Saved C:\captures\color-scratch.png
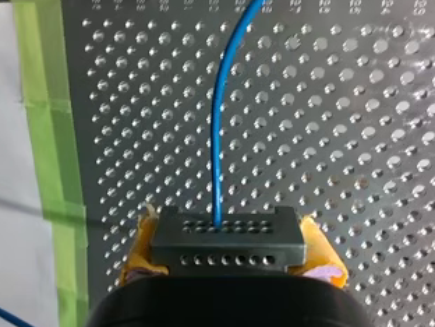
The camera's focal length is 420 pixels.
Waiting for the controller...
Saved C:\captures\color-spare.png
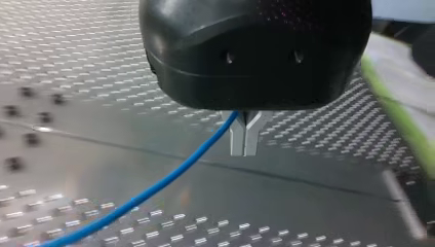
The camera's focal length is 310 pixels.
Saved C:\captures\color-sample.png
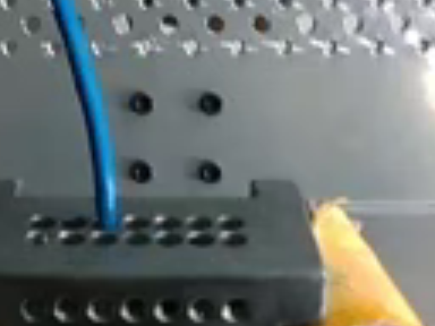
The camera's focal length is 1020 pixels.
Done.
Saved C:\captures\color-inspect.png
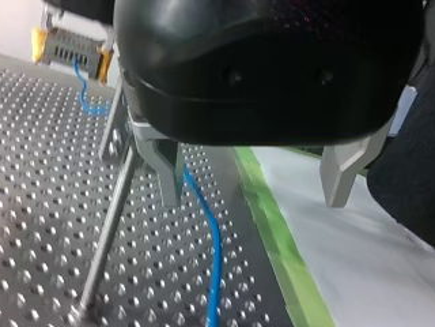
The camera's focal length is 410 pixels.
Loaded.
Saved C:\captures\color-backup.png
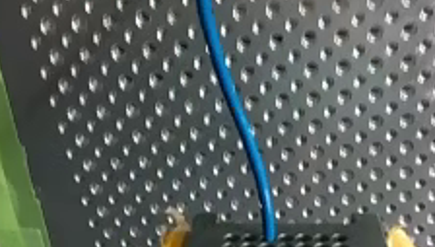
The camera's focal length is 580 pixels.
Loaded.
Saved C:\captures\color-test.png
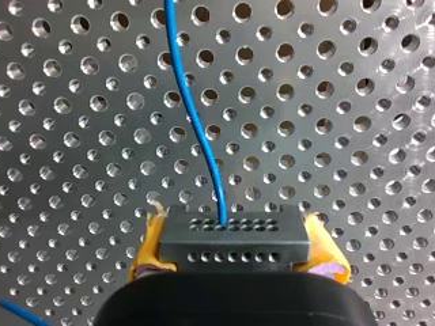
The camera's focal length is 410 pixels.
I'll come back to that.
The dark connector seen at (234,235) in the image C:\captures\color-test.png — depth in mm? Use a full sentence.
The depth of the dark connector seen at (234,235) in the image C:\captures\color-test.png is 114 mm.
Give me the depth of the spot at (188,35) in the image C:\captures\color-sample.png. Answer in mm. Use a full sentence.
Measured from the camera, the spot at (188,35) in the image C:\captures\color-sample.png is 443 mm away.
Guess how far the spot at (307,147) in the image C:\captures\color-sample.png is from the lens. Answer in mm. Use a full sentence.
The spot at (307,147) in the image C:\captures\color-sample.png sits 455 mm from the camera.
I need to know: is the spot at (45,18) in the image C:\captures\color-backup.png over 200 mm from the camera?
yes
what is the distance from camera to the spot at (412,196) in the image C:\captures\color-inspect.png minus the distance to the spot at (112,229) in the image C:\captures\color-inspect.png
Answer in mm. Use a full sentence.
The spot at (412,196) in the image C:\captures\color-inspect.png sits deeper in the scene than the spot at (112,229) in the image C:\captures\color-inspect.png, by 448 mm.
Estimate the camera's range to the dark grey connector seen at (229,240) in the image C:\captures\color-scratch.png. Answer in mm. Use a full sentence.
In camera coordinates, the dark grey connector seen at (229,240) in the image C:\captures\color-scratch.png has a depth of 111 mm.
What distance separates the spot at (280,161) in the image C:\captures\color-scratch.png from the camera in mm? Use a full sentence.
The spot at (280,161) in the image C:\captures\color-scratch.png appears at a camera distance of 333 mm.
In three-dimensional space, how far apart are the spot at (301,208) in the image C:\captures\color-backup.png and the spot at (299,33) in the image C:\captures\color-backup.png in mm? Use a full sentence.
The Euclidean distance from the spot at (301,208) in the image C:\captures\color-backup.png to the spot at (299,33) in the image C:\captures\color-backup.png measures 129 mm.
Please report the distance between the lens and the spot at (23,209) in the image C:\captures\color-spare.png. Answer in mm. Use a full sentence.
The distance between the lens and the spot at (23,209) in the image C:\captures\color-spare.png is 230 mm.
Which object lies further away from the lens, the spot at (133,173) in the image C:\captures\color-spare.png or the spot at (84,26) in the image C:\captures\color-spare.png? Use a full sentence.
Of the spot at (133,173) in the image C:\captures\color-spare.png and the spot at (84,26) in the image C:\captures\color-spare.png, the more distant from the viewpoint is the spot at (84,26) in the image C:\captures\color-spare.png.
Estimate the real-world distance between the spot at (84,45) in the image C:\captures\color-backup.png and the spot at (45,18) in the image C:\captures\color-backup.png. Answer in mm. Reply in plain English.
Straight-line distance, the spot at (84,45) in the image C:\captures\color-backup.png to the spot at (45,18) in the image C:\captures\color-backup.png: 27 mm.
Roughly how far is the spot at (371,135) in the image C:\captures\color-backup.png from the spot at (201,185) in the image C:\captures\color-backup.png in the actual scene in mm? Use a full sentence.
The spot at (371,135) in the image C:\captures\color-backup.png and the spot at (201,185) in the image C:\captures\color-backup.png sit about 125 mm from each other.
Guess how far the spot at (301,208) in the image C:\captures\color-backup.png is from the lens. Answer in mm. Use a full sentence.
In camera coordinates, the spot at (301,208) in the image C:\captures\color-backup.png has a depth of 415 mm.
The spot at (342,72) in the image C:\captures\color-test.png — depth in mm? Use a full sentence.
The camera sees the spot at (342,72) in the image C:\captures\color-test.png at a depth of 209 mm.
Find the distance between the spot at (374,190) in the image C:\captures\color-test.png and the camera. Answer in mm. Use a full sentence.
The spot at (374,190) in the image C:\captures\color-test.png lies at roughly 236 mm from the camera.
